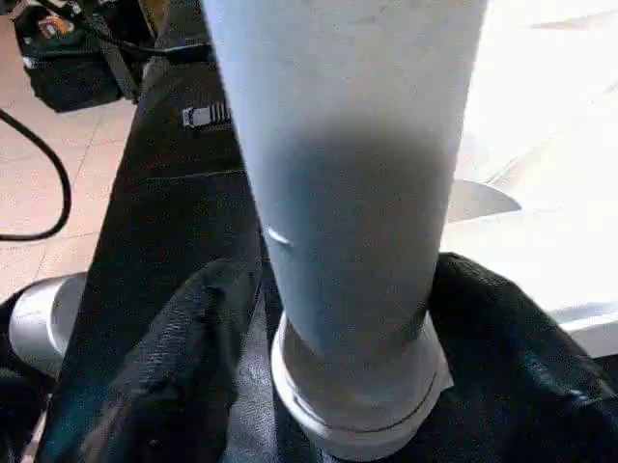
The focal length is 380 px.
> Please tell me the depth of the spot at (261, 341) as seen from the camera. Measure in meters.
0.191 m
